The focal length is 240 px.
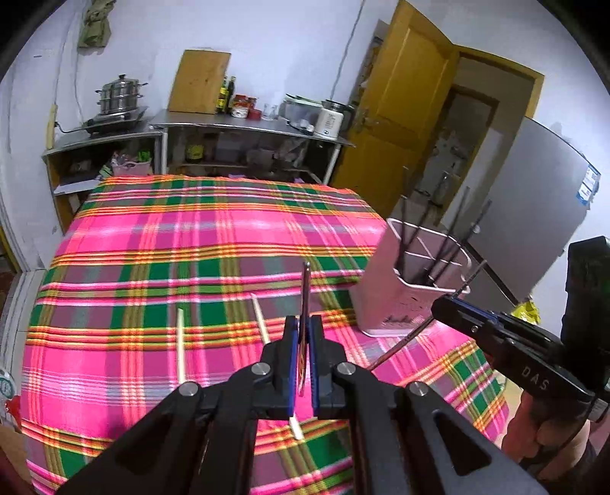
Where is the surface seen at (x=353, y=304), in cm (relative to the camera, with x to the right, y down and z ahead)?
(8.2, 6.6, 35.8)

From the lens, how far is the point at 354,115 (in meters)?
1.195

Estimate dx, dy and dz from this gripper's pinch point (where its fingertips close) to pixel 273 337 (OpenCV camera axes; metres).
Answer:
(-0.034, 0.059, 0.147)

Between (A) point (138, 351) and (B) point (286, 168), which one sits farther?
(B) point (286, 168)

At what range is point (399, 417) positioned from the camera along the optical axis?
61 mm

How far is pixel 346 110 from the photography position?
1157 millimetres

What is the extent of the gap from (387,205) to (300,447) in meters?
2.142

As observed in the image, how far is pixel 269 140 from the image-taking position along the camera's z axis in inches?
56.18

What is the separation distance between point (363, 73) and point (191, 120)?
53.07 inches

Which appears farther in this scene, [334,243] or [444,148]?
[444,148]

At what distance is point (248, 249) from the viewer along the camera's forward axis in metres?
0.373

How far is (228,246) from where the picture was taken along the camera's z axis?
366 mm

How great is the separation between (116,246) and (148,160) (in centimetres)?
91.8

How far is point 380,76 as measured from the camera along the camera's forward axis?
3.604ft

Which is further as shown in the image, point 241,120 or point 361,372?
point 241,120

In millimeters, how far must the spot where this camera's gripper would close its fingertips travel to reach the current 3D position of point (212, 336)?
172

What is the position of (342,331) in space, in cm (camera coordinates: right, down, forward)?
(5.7, 9.6, 31.0)

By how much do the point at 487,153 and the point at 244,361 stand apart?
312.8 centimetres

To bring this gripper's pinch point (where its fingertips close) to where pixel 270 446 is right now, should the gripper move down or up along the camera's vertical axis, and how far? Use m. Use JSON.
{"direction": "down", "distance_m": 0.150}

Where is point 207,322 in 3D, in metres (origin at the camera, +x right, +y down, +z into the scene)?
(-0.115, 0.074, 0.266)

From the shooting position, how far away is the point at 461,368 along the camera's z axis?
30.2cm

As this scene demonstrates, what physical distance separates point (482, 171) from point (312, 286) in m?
2.928

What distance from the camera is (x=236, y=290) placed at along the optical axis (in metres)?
0.315

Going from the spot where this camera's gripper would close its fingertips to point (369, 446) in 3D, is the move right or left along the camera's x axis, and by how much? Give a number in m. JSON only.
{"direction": "right", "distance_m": 0.018}

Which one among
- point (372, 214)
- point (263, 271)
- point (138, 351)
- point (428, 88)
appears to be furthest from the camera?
point (428, 88)

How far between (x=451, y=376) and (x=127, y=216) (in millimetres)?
640

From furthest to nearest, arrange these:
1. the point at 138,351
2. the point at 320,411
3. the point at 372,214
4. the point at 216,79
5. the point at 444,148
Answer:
the point at 444,148 > the point at 216,79 > the point at 372,214 > the point at 138,351 > the point at 320,411
